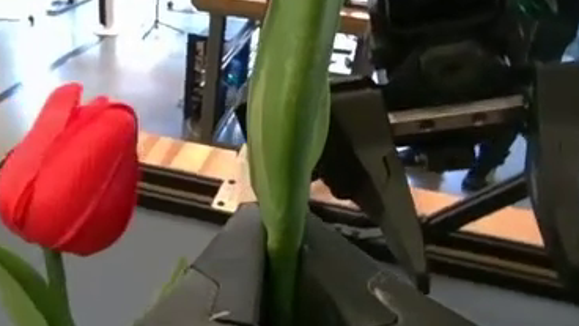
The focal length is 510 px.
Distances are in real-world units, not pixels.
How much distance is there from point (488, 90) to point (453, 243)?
17.96 inches

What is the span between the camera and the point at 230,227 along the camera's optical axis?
94 millimetres

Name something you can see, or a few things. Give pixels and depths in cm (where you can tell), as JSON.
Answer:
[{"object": "green tulip stem", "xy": [293, 90], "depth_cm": 8.6}, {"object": "red tulip", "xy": [70, 169]}]

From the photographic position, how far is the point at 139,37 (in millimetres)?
3877

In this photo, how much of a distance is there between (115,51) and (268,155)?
3742 millimetres

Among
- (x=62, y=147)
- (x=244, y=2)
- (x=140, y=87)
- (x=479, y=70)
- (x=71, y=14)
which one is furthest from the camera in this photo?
(x=71, y=14)

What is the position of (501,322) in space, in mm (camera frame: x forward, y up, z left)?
(568, -165, -218)

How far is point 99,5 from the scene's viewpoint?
3.737 m

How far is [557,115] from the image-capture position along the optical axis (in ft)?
0.664

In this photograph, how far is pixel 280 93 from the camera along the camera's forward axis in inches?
3.38

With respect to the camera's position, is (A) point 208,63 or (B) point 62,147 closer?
(B) point 62,147

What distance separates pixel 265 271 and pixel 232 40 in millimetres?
2053

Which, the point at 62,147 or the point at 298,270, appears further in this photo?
the point at 62,147

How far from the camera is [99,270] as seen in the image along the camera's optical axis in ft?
1.746

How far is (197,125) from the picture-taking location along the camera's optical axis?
262.1cm

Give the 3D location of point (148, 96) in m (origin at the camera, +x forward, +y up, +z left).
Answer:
(2.925, 0.390, 0.834)

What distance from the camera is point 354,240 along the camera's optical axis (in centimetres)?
62.6

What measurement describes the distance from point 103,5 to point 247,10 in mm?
2427
